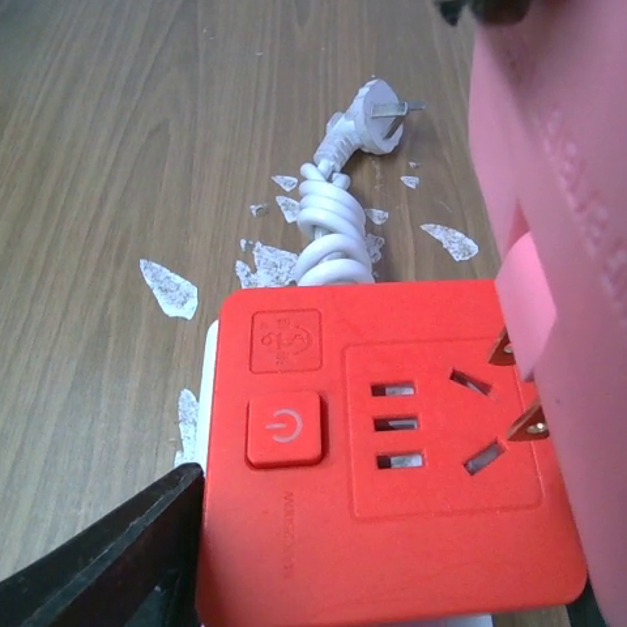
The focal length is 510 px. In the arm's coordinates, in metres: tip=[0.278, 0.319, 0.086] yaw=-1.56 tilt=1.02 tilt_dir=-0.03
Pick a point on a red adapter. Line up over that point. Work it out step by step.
Red adapter: pixel (372, 497)
Where the gripper would land: (384, 491)
Gap right in the image ≈ -0.003 m
Gap up in the image ≈ -0.005 m
Image right, in the arm's axes = (cos(yaw), sin(yaw)) = (cos(-1.56), sin(-1.56)) = (0.011, -1.000)
Image up, in the arm's axes = (-sin(yaw), cos(yaw)) = (1.000, 0.011)
Move = gap right × image right + gap up × image up = -0.003 × (0.011, -1.000) + (-0.005) × (1.000, 0.011) = (-0.005, 0.003) m
Goal = tip + move = (0.278, 0.319) + (-0.005, 0.003) = (0.273, 0.322) m
Length of the move = √((-0.005)² + 0.003²) = 0.006 m
Lined up to begin with (within 0.02 m)? 0.006 < 0.02, so yes
